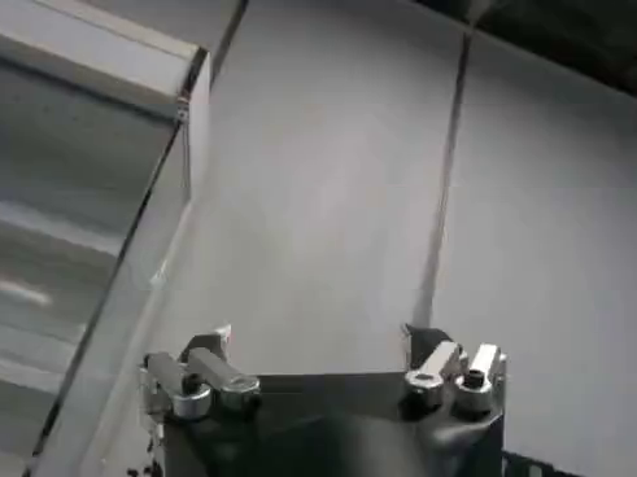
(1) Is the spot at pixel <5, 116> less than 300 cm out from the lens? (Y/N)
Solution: Y
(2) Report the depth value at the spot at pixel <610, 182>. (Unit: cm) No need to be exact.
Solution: Roughly 230 cm
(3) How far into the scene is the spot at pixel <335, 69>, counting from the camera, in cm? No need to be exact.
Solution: Roughly 210 cm
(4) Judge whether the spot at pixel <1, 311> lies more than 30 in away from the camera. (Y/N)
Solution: Y
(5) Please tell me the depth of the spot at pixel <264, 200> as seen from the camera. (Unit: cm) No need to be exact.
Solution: Roughly 182 cm
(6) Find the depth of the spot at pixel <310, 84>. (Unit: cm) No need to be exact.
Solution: Roughly 205 cm
